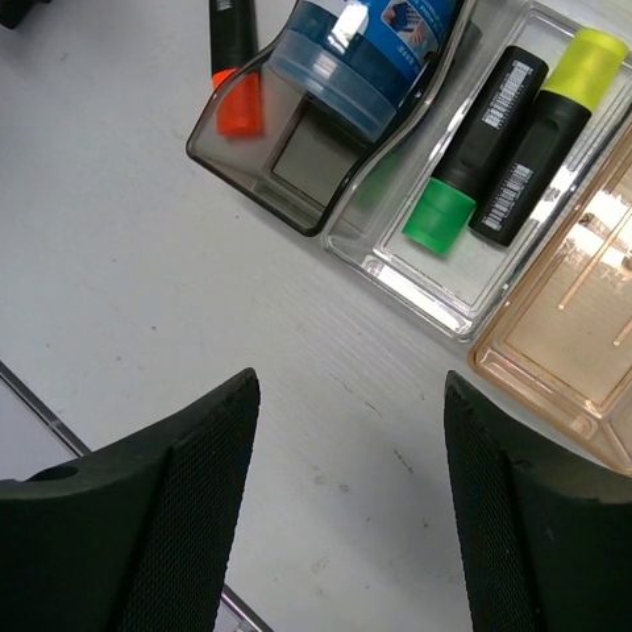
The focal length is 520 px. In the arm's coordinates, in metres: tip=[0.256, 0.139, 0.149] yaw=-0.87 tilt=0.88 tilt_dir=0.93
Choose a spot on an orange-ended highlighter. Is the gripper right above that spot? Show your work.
Orange-ended highlighter: pixel (229, 23)
Where the gripper would land: (429, 345)
Gap right in the picture ≈ -0.110 m
Gap up in the picture ≈ 0.181 m
Picture right, in the arm's axes = (cos(yaw), sin(yaw)) = (cos(-0.87), sin(-0.87)) = (0.645, -0.764)
Picture up, in the arm's axes = (-sin(yaw), cos(yaw)) = (0.764, 0.645)
Move = gap right × picture right + gap up × picture up = -0.110 × (0.645, -0.764) + 0.181 × (0.764, 0.645) = (0.067, 0.201) m
Goal = tip + move = (0.256, 0.139) + (0.067, 0.201) = (0.323, 0.340) m
Length of the move = √(0.067² + 0.201²) = 0.212 m
Lined up (within 0.02 m)? 0.212 ≥ 0.02, so no
